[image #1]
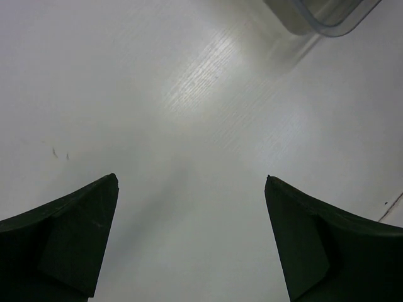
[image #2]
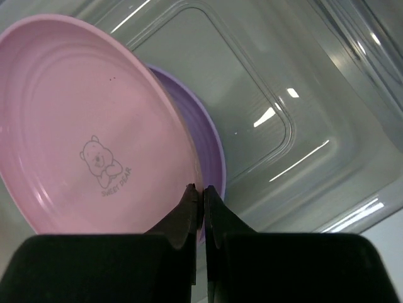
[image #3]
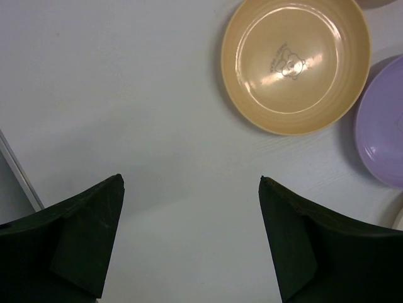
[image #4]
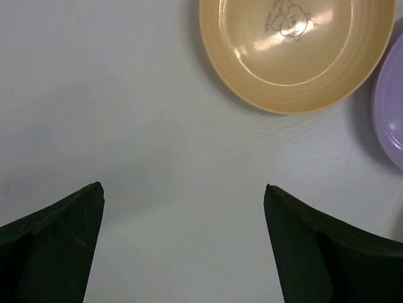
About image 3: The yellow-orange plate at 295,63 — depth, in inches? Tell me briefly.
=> It's roughly 13.3 inches from the lens.
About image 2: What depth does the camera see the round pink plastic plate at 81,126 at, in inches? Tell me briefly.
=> Around 6.6 inches.
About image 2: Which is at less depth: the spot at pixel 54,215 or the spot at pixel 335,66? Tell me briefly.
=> That would be the spot at pixel 54,215.
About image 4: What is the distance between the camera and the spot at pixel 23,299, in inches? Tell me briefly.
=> It's about 3.1 inches away.
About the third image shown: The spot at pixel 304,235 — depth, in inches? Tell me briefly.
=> 3.4 inches or so.
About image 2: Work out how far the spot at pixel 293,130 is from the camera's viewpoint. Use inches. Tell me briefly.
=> Depth: 9.8 inches.
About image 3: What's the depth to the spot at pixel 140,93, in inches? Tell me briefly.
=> It's about 13.2 inches away.
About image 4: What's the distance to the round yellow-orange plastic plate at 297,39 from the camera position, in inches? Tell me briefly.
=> Approximately 12.2 inches.
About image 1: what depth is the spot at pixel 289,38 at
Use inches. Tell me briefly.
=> Estimated at 14.3 inches.
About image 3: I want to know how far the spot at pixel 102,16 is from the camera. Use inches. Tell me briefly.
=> That's 12.5 inches.
